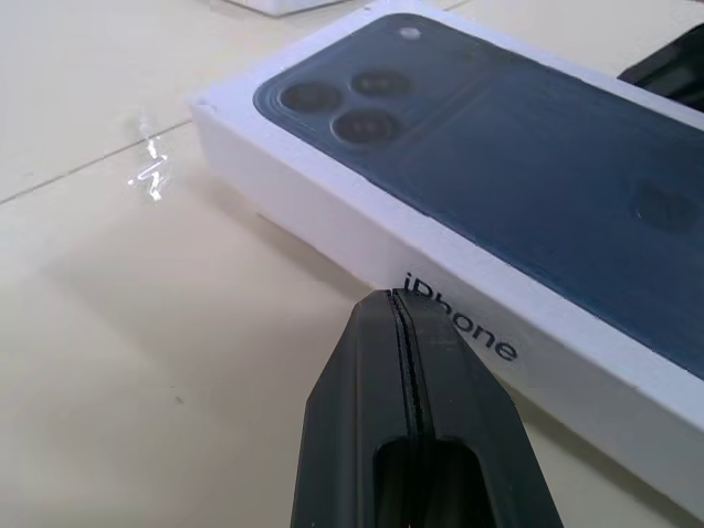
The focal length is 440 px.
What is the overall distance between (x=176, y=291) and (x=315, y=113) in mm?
65

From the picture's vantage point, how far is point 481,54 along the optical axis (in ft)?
0.446

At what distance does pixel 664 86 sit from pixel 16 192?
21.9 centimetres

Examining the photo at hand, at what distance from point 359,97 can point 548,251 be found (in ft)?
0.211

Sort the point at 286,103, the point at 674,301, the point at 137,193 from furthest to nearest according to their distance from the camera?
the point at 137,193
the point at 286,103
the point at 674,301

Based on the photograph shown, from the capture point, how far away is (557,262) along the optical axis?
8.8cm

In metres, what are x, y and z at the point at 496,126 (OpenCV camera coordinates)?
(0.038, -0.036, 0.115)

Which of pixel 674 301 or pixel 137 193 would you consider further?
pixel 137 193

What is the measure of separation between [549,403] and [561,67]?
10.4 cm

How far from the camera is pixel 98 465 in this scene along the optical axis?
9.2cm

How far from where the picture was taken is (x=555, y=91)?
12.7 centimetres

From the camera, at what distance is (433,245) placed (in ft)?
0.289

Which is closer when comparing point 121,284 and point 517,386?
point 517,386

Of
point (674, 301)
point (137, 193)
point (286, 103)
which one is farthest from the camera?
point (137, 193)

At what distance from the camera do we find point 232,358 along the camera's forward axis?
11.3 centimetres

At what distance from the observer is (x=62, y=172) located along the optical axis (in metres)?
0.168

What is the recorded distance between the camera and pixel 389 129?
0.363 ft

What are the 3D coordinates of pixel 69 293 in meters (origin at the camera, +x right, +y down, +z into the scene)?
(-0.081, 0.008, 0.125)

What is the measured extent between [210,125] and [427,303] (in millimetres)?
71

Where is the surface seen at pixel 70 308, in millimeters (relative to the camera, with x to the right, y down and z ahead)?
(-79, 13, 121)

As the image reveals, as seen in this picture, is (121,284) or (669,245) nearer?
(669,245)

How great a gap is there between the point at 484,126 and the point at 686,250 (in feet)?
0.178

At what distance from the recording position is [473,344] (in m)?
0.093
